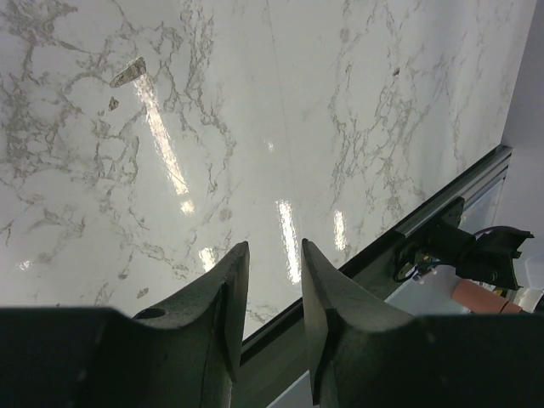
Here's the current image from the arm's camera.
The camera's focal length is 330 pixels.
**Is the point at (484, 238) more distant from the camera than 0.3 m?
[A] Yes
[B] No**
[A]

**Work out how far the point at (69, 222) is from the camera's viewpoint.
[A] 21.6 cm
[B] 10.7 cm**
[A]

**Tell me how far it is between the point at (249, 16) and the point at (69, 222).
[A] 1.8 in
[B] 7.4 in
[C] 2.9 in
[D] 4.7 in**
[B]

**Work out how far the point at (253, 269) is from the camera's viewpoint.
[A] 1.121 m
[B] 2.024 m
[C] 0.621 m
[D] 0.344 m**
[D]

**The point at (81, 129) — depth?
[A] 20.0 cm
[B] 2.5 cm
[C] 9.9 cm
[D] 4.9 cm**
[A]

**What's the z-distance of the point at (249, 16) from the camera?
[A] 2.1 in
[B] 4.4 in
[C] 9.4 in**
[C]

